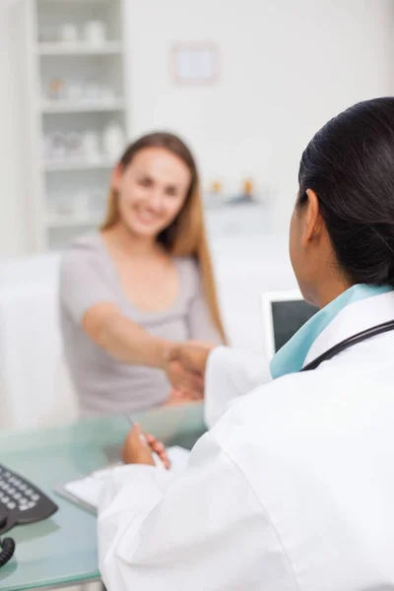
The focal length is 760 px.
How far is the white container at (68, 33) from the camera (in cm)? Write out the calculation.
Opposite edges: (68, 23), (68, 42)
Actual span ~ 10.5 cm
Span in pixels = 42 - 23 = 19 px
Distance from the camera = focal length * actual span / span in pixels = 760 * 10.5 / 19 = 420.0 cm
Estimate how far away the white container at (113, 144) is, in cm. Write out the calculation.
Opposite edges: (112, 122), (114, 162)
Actual span ~ 22.7 cm
Span in pixels = sqrt((114 - 112)**2 + (162 - 122)**2) = 40 px
Distance from the camera = focal length * actual span / span in pixels = 760 * 22.7 / 40 = 431.3 cm
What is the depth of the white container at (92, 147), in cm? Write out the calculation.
Opposite edges: (88, 130), (92, 163)
Actual span ~ 18.7 cm
Span in pixels = sqrt((92 - 88)**2 + (163 - 130)**2) = 33 px
Distance from the camera = focal length * actual span / span in pixels = 760 * 18.7 / 33 = 430.7 cm
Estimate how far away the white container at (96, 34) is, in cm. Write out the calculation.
Opposite edges: (94, 20), (94, 46)
Actual span ~ 14.3 cm
Span in pixels = 46 - 20 = 26 px
Distance from the camera = focal length * actual span / span in pixels = 760 * 14.3 / 26 = 418.0 cm
